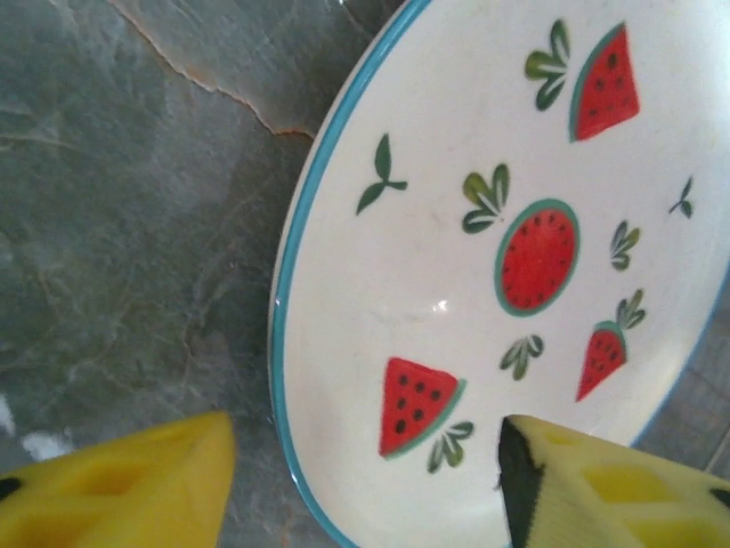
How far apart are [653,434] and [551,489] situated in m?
0.251

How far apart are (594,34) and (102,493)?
0.161 m

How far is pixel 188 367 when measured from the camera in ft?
0.346

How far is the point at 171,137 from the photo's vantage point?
0.089 meters

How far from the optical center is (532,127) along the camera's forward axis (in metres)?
0.127

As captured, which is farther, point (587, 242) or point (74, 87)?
point (587, 242)

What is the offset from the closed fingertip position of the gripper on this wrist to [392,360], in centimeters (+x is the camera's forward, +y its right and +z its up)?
(3.3, 0.8, 1.1)

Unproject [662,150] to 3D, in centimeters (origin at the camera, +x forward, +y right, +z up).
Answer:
(16.2, 11.0, 4.6)

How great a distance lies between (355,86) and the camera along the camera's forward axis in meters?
0.083

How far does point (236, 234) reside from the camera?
0.101 meters

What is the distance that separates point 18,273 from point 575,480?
10.2cm

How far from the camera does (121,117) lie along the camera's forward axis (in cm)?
8.4

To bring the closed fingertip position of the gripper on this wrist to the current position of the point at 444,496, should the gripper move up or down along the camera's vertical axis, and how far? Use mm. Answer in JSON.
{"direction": "down", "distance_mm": 43}

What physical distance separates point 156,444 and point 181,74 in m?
0.070

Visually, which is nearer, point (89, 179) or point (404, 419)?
point (89, 179)

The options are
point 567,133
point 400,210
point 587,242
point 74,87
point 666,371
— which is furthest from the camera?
point 666,371

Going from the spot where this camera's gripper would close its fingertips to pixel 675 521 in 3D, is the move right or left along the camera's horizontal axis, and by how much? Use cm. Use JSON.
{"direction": "right", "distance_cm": 3.9}

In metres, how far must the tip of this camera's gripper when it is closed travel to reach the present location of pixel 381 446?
0.045

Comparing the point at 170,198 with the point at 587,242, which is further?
the point at 587,242

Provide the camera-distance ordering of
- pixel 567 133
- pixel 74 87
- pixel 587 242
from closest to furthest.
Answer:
pixel 74 87
pixel 567 133
pixel 587 242

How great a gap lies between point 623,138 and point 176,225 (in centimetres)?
14.3

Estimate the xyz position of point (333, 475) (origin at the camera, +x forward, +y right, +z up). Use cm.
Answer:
(12.5, -0.7, -5.6)

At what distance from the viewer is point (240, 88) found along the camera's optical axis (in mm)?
92

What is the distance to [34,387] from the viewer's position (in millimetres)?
90

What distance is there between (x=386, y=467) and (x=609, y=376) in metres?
0.115

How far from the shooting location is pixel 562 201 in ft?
0.472

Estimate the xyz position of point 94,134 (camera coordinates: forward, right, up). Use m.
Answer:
(0.083, -0.049, 0.026)
